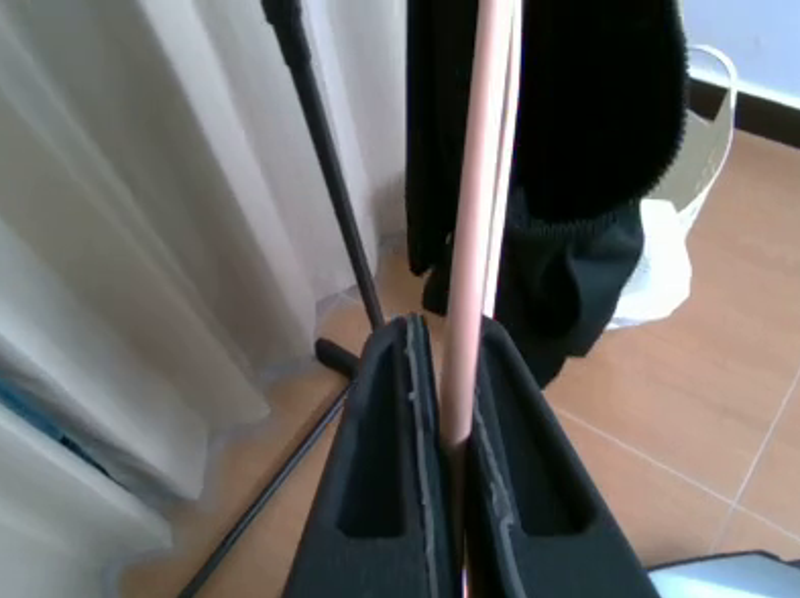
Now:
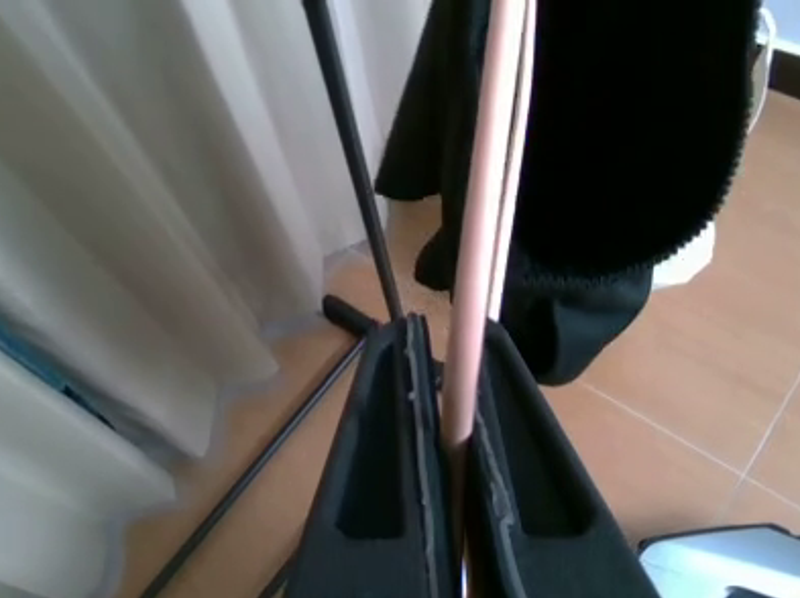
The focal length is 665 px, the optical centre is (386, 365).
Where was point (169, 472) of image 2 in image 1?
[166, 519]
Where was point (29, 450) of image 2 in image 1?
[28, 500]
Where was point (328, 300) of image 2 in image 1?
[321, 343]
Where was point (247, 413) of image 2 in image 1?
[242, 457]
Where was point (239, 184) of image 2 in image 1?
[231, 234]
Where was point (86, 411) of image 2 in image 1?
[84, 460]
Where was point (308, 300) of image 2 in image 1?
[300, 343]
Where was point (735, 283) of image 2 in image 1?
[716, 316]
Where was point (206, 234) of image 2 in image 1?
[200, 284]
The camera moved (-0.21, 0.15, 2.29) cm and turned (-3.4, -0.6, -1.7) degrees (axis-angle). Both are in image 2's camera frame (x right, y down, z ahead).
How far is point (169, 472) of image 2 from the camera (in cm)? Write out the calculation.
Match in image 1: (166, 519)
Lens distortion: small
Corrected for the turn = (166, 519) rotated by (3.4, 0.6, 1.7) degrees = (172, 471)
Shift in x = 172 - 169 = 3 px, too small to triangulate
Estimated depth ≈ 119.6 cm
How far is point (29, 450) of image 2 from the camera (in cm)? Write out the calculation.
Match in image 1: (28, 500)
Lens distortion: small
Corrected for the turn = (28, 500) rotated by (3.4, 0.6, 1.7) degrees = (37, 448)
Shift in x = 37 - 29 = 8 px, too small to triangulate
Estimated depth ≈ 87.1 cm
